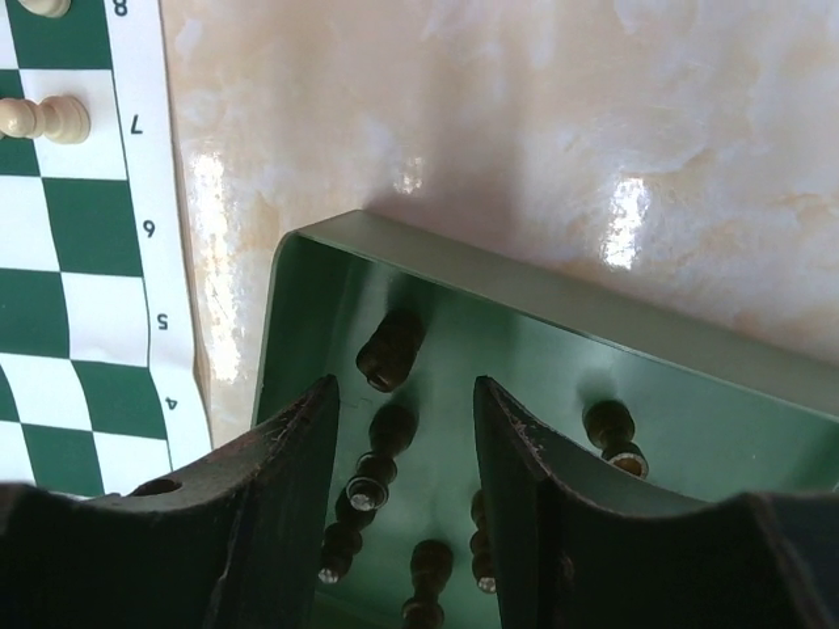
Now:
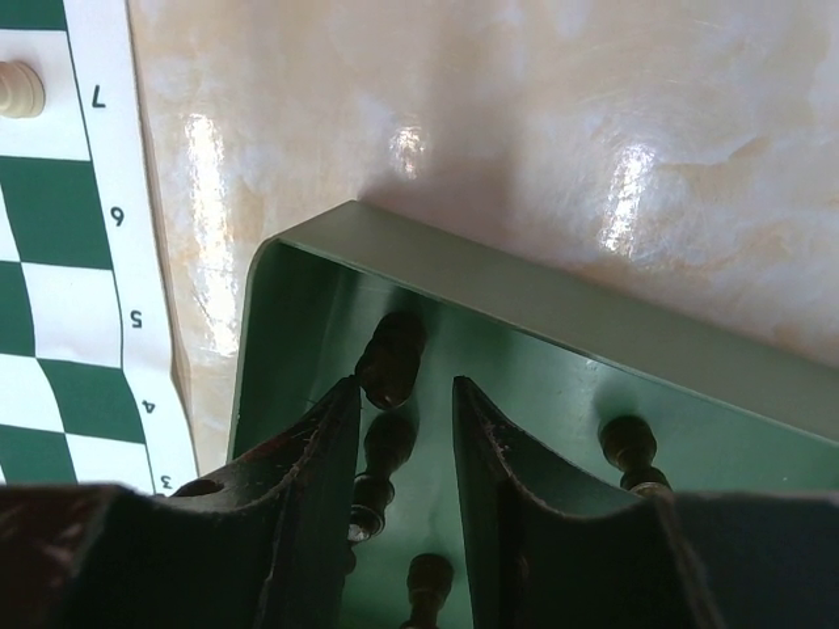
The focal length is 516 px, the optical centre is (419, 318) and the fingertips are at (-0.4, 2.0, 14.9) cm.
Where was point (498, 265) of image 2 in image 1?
[490, 261]
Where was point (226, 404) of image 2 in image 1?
[242, 399]
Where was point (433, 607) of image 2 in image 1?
[435, 587]
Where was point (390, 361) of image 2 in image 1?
[388, 353]
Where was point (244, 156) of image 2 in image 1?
[262, 173]
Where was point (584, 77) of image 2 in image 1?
[555, 101]
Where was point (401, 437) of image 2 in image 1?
[404, 424]
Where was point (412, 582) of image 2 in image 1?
[415, 565]
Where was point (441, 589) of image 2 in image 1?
[442, 571]
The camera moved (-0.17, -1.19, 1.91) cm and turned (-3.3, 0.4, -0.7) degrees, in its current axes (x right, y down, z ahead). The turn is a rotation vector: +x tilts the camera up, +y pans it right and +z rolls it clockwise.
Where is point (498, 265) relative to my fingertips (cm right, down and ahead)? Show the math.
Match in image 1: (490, 261)
Lens distortion: small
Without the rotation = (490, 261) rotated by (3.3, -0.4, 0.7) degrees = (488, 232)
Shift in y = 232 - 265 = -33 px
Pixels from centre = 232 - 318 = -86 px
Depth = (focal length · move down - pixels from centre · move ahead) / shift = (516 · (-1.19) - (-86) · 1.91) / (-33) = (-614.04 - (-164.26)) / (-33) = -449.78 / (-33) = 13.6 cm
Right of the camera = (x - centre x) · depth / focal length = (498 - 419) · 13.6 / 516 = 2.1 cm
Down from the camera = (y - centre y) · depth / focal length = (265 - 318) · 13.6 / 516 = -1.4 cm
From the fingertips = (right, down, depth) - fingertips = (2.1, -1.4, 13.6) - (-0.4, 2.0, 14.9) = (2.5, -3.4, -1.3) cm
Between the fingers? no
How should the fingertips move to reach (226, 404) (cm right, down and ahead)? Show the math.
Match in image 1: (242, 399)
Lens distortion: small
Without the rotation = (242, 399) rotated by (3.3, -0.4, 0.7) degrees = (238, 367)
Shift in y = 367 - 404 = -37 px
Pixels from centre = 367 - 318 = 49 px
Depth = (focal length · move down - pixels from centre · move ahead) / shift = (516 · (-1.19) - 49 · 1.91) / (-37) = (-614.04 - 93.59) / (-37) = -707.63 / (-37) = 19.1 cm
Right of the camera = (x - centre x) · depth / focal length = (226 - 419) · 19.1 / 516 = -7.1 cm
Down from the camera = (y - centre y) · depth / focal length = (404 - 318) · 19.1 / 516 = 3.2 cm
From the fingertips = (right, down, depth) - fingertips = (-7.1, 3.2, 19.1) - (-0.4, 2.0, 14.9) = (-6.7, 1.2, 4.2) cm
Between the fingers? no
